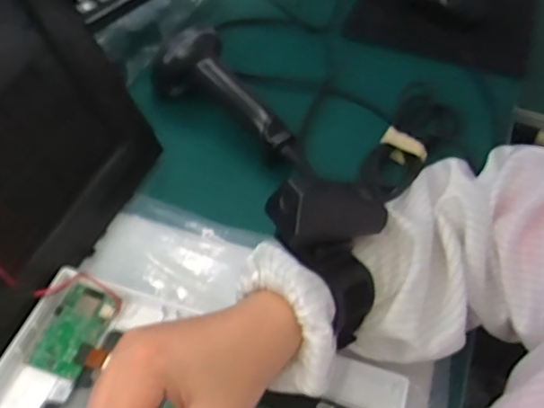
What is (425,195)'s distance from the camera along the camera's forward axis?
0.35 m

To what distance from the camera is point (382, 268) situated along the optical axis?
1.066 ft

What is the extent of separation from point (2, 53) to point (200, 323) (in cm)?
22.5

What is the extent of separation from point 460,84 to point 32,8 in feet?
1.29

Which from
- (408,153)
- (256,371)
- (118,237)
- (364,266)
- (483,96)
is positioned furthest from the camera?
(483,96)

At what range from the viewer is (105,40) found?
579 millimetres

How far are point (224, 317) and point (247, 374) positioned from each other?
0.105ft

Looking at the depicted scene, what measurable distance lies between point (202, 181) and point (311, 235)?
23.8 centimetres

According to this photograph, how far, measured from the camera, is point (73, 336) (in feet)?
1.21

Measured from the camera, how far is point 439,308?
0.33 m

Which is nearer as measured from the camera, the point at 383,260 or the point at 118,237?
the point at 383,260

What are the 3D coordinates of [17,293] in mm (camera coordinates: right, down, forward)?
(-169, 59, 355)

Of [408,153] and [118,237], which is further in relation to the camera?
[408,153]

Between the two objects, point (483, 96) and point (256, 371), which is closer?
point (256, 371)

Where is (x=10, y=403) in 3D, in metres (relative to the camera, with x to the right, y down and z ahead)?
(-0.166, 0.126, 0.340)

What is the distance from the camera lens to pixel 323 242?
0.30 m

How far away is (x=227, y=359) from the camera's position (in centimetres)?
25.4

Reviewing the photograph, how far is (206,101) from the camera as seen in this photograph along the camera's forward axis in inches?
19.57

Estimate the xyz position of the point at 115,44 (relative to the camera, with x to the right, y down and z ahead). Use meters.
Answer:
(-0.171, -0.174, 0.582)

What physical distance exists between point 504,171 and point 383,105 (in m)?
0.21

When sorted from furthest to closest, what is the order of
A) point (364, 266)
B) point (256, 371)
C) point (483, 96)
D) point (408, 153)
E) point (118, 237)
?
point (483, 96), point (408, 153), point (118, 237), point (364, 266), point (256, 371)

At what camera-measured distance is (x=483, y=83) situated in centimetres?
55.0

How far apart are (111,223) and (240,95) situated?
0.16m
